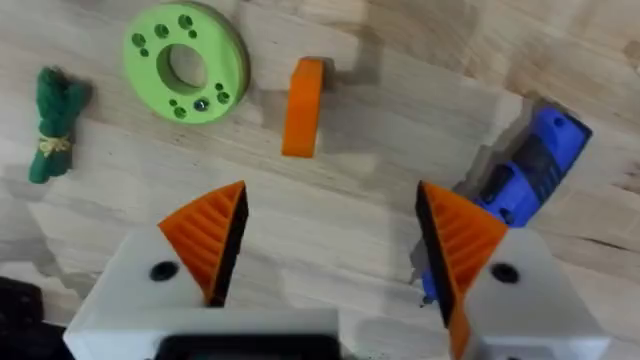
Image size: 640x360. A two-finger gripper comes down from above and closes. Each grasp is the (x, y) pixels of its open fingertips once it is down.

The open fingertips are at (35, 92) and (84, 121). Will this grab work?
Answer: Yes

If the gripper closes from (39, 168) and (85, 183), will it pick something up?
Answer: No

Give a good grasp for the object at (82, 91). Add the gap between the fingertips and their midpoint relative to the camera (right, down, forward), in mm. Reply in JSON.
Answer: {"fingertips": [[37, 118], [87, 134]], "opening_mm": 41, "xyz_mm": [-224, -41, 312]}

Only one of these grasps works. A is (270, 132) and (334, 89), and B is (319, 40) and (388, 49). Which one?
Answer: A

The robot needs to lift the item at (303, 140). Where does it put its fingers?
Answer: [[271, 106], [335, 111]]

